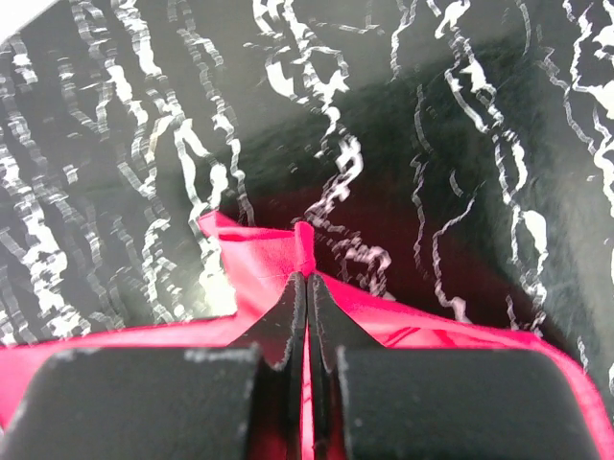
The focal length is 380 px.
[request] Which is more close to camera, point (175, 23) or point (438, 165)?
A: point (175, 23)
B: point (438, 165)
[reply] B
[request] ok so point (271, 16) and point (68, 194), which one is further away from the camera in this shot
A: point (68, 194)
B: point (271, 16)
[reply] A
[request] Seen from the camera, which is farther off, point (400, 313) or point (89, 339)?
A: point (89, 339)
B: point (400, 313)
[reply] A
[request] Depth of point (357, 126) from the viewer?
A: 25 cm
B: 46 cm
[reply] A
